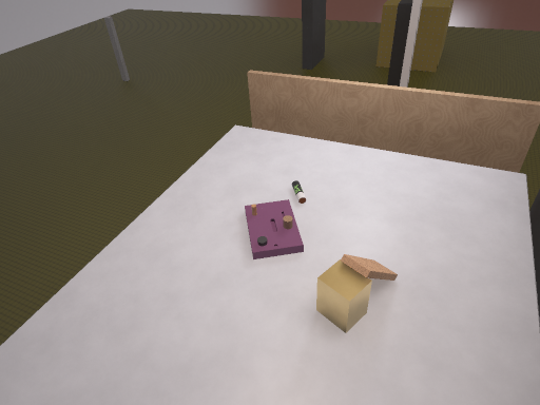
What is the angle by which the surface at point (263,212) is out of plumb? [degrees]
89
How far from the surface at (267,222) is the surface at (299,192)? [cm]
11.8
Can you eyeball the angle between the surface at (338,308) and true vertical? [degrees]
0
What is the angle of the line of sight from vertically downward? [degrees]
52
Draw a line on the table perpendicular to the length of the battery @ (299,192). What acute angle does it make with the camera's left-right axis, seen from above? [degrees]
8
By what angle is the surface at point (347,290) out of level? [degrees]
1
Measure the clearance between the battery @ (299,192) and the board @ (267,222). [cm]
2.1
